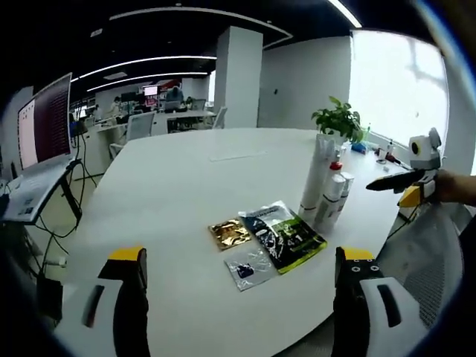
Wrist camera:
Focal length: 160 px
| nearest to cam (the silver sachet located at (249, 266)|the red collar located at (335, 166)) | the silver sachet |
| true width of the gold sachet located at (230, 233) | 60mm |
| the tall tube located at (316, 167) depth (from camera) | 263mm |
